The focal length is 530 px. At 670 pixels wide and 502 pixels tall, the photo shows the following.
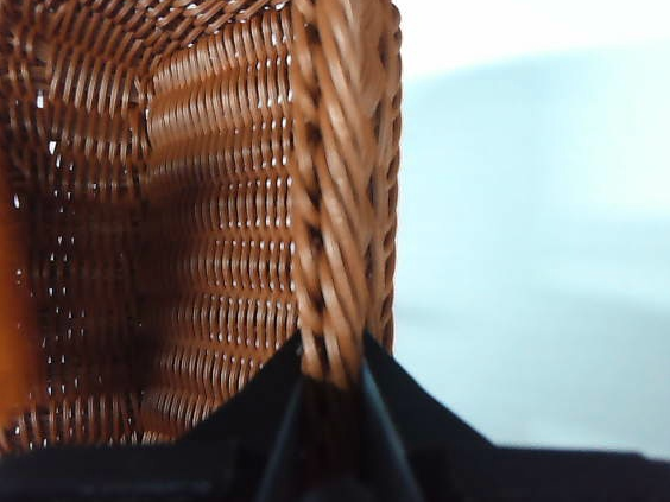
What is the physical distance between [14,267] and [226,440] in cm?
18.8

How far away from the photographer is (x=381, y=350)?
0.386 feet

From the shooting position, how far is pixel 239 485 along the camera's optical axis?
6.5 cm

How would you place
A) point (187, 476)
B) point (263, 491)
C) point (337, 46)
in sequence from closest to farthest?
point (187, 476) < point (263, 491) < point (337, 46)

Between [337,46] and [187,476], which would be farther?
[337,46]

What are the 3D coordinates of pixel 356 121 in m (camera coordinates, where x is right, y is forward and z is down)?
(0.004, 0.109, -0.026)

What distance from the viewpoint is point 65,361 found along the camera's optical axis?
0.793ft

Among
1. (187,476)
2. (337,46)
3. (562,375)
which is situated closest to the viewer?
(187,476)

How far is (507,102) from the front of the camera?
0.349 meters

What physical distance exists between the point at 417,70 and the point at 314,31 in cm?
30.5

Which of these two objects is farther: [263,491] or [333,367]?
[333,367]

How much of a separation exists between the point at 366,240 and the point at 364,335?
0.070 feet

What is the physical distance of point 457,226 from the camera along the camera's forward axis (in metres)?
0.334

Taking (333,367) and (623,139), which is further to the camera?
(623,139)

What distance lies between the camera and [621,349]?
0.270 m

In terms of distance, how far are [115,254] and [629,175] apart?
274mm

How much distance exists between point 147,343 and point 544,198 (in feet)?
0.761

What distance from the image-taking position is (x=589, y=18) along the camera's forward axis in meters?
0.342

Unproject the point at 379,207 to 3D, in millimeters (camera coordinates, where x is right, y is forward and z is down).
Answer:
(10, 123, -10)

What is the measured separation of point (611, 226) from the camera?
0.292 metres

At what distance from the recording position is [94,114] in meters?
0.248

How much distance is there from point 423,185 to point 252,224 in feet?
0.575

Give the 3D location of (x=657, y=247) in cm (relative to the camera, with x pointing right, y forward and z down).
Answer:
(16.6, 27.8, -0.2)
